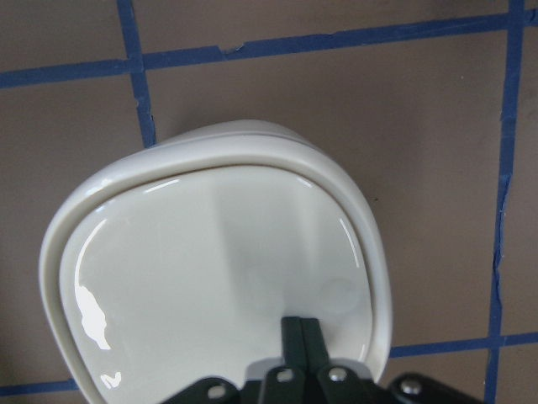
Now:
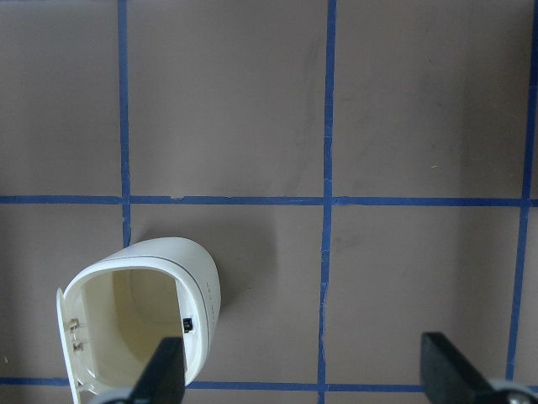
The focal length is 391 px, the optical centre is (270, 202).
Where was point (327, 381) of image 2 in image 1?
[503, 332]
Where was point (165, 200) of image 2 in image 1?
[209, 56]
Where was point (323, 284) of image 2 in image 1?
[503, 177]
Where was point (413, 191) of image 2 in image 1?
out of view
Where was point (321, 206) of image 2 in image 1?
[504, 32]
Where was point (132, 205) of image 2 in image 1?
[149, 73]
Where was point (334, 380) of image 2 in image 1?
[515, 328]
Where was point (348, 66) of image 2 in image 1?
out of view
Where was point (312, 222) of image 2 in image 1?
[486, 66]
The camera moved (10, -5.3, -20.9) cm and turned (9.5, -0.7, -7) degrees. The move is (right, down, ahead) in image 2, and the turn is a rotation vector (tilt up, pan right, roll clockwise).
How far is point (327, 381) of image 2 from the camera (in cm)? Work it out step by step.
In image 1: (503, 332)
Lens distortion: small
Corrected for the turn = (503, 332) rotated by (-9.5, 0.7, 7) degrees = (505, 441)
Shift in x = 505 - 327 = 178 px
Pixels from centre = 505 - 270 = 235 px
Depth = (focal length · move right - pixels from centre · move ahead) / shift = (391 · 10 - 235 · (-20.9)) / 178 = (3910 - (-4911.5)) / 178 = 8821.5 / 178 = 49.6 cm
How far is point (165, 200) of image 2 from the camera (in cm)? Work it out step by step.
In image 1: (209, 56)
Lens distortion: small
Corrected for the turn = (209, 56) rotated by (-9.5, 0.7, 7) degrees = (230, 121)
Shift in y = 121 - 200 = -79 px
Pixels from centre = 121 - 202 = -81 px
Depth = (focal length · move down - pixels from centre · move ahead) / shift = (391 · (-5.3) - (-81) · (-20.9)) / (-79) = (-2072.3 - 1692.9) / (-79) = -3765.2 / (-79) = 47.7 cm
